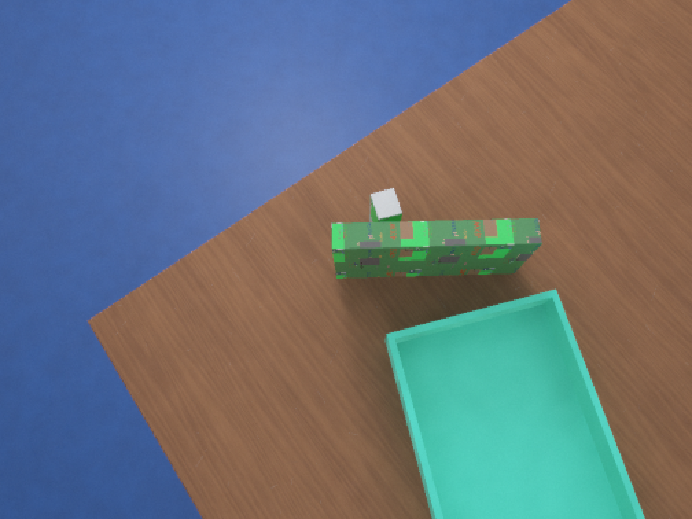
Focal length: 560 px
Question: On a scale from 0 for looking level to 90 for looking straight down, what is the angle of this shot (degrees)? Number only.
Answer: 73

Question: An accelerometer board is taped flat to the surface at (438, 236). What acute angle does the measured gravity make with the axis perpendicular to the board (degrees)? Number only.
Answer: 0

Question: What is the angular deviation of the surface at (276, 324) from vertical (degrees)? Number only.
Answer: 90

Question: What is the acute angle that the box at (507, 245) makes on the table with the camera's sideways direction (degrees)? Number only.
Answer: 1

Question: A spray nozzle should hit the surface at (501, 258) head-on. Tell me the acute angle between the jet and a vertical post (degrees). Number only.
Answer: 90

